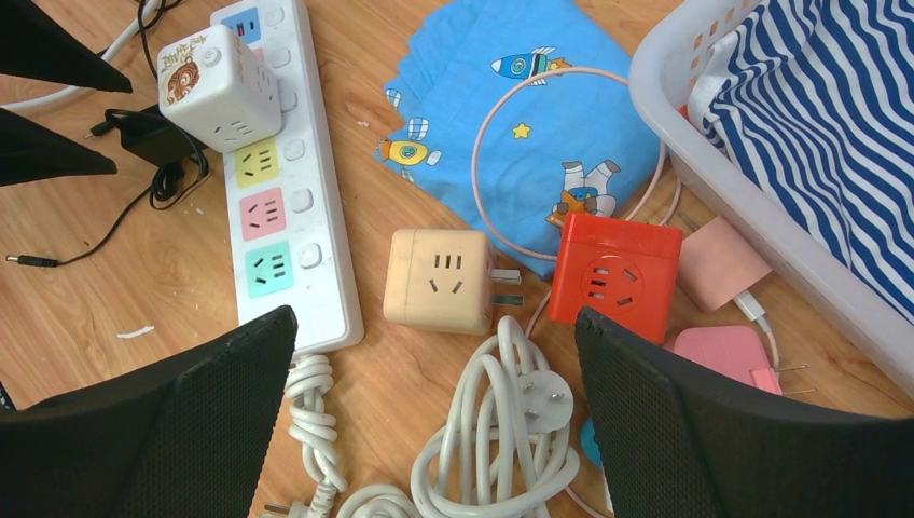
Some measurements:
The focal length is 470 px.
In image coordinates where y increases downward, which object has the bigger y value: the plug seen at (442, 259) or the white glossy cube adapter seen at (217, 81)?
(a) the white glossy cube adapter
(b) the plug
b
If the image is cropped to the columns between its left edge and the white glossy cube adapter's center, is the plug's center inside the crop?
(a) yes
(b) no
b
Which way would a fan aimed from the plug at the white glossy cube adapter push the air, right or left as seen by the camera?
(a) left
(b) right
a
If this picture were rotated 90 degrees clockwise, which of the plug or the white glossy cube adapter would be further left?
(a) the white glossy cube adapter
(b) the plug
b
